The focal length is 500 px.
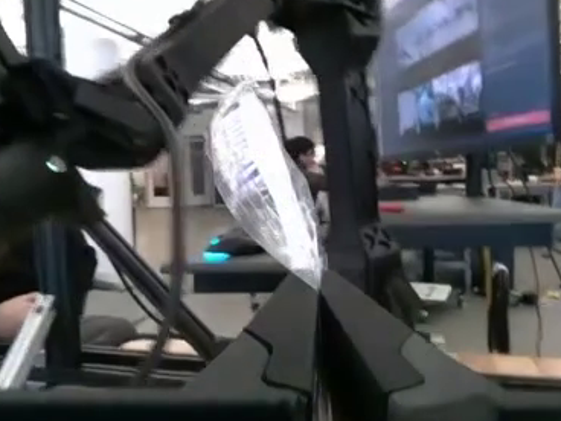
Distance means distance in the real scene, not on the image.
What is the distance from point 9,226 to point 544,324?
3505 millimetres

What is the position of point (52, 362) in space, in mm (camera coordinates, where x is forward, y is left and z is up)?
(571, 267, -178)

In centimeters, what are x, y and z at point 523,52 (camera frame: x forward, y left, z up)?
(78.5, -38.4, 25.0)

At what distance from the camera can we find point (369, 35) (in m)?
0.441

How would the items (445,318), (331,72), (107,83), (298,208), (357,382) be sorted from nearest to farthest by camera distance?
(357,382) → (298,208) → (107,83) → (331,72) → (445,318)

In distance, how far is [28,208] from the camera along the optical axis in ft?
0.865

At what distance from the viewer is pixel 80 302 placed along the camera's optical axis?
585 millimetres

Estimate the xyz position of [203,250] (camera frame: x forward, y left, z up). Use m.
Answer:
(1.014, 0.159, -0.082)

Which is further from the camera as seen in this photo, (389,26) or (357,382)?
(389,26)

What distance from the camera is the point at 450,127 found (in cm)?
100.4

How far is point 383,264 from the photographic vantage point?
0.466 meters

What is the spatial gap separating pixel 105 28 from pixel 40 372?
13.080ft

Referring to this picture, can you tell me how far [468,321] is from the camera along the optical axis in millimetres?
3060

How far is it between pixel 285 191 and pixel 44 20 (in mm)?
563

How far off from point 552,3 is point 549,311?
3.205m

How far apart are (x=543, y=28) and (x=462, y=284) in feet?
10.228

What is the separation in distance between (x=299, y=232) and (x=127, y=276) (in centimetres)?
48.4

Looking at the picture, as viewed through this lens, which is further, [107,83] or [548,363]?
[548,363]

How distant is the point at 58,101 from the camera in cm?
27.4

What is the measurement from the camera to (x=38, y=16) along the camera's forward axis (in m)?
0.552

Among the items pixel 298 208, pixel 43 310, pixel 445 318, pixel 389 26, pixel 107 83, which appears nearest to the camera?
pixel 298 208

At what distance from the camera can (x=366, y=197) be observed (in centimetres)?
47.1

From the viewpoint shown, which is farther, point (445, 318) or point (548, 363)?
point (445, 318)
